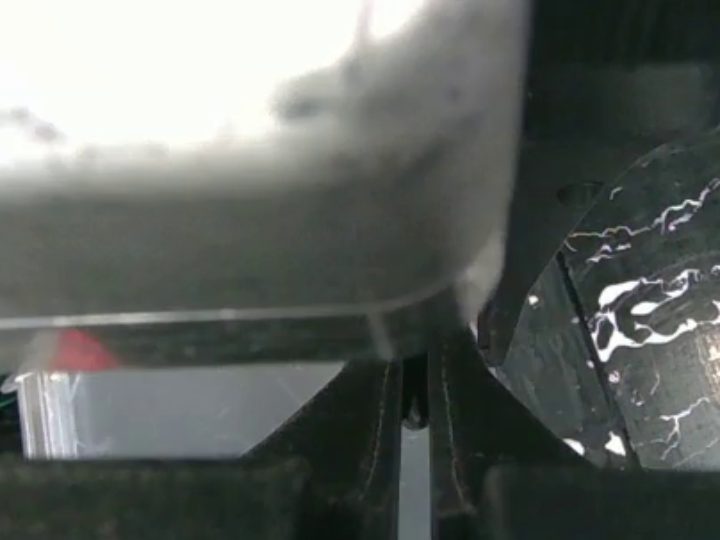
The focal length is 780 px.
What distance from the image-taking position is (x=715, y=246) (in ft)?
1.315

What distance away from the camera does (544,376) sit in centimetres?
46.1

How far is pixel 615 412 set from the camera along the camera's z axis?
1.420 feet

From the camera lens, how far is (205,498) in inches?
1.34

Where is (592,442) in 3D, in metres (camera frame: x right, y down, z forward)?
(0.134, 0.099, 0.440)

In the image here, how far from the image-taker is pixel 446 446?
8.4cm

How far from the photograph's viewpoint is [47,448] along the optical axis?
0.780m

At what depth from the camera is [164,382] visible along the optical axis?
67.9cm

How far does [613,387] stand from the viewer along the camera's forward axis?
431mm

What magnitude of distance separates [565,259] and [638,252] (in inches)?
1.75

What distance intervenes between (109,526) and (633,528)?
22 mm

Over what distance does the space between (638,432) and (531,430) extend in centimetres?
36.7

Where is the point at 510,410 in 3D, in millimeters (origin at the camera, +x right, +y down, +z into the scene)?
(18, 17, 92)

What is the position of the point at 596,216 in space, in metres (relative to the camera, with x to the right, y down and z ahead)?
(0.140, -0.032, 0.445)

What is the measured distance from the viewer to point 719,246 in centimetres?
40.0
